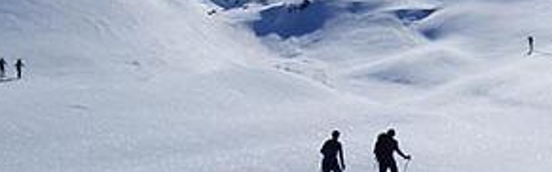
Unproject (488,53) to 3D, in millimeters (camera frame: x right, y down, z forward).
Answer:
(8207, -1242, 41134)

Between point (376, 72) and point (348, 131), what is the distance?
16097 millimetres

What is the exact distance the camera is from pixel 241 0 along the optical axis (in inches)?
2084

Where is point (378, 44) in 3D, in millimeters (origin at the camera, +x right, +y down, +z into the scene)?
(4311, -1754, 44922)

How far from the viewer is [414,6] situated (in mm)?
50172

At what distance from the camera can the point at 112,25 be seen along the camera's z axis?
4002 centimetres

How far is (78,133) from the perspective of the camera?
70.5 ft

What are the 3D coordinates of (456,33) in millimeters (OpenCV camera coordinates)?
(7660, -2254, 45277)

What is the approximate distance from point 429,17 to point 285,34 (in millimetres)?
6621

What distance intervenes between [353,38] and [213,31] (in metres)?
6.16

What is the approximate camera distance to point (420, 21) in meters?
48.1

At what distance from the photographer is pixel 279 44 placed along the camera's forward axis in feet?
152

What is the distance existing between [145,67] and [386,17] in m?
17.5

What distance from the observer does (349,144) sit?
68.5 ft

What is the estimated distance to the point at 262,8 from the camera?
5088 cm

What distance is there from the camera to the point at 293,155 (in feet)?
63.2
